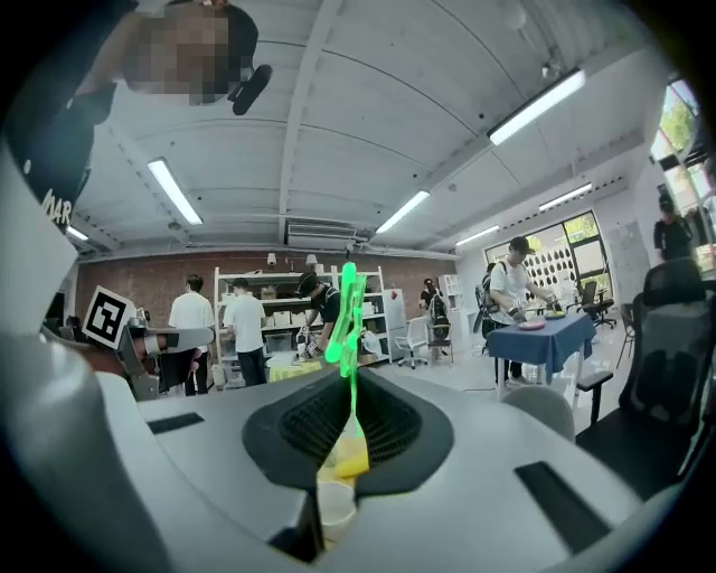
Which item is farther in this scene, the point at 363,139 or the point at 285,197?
the point at 285,197

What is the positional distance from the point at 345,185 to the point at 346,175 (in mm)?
202

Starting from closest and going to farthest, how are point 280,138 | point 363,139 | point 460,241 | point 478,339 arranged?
1. point 280,138
2. point 363,139
3. point 478,339
4. point 460,241

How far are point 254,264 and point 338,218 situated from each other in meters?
1.969

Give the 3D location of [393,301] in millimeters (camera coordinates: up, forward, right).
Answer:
(-402, 3542, 785)

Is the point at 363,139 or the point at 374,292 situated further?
the point at 374,292

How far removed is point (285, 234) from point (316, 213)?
0.825 m

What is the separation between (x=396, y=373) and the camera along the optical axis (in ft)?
8.776

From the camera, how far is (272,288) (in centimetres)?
269.0

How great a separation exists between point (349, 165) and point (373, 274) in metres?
2.120

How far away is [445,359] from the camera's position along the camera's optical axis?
9.373 ft

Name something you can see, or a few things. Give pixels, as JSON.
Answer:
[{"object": "cup", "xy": [338, 509]}, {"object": "star stick", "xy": [348, 326]}]

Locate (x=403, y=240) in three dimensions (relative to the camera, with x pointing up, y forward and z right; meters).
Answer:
(1.159, 4.397, 1.266)

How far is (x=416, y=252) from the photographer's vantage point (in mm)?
4530

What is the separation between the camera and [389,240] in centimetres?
430.9

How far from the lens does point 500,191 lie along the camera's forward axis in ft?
7.823

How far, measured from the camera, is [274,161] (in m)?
1.640

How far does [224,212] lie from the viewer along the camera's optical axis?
90.56 inches
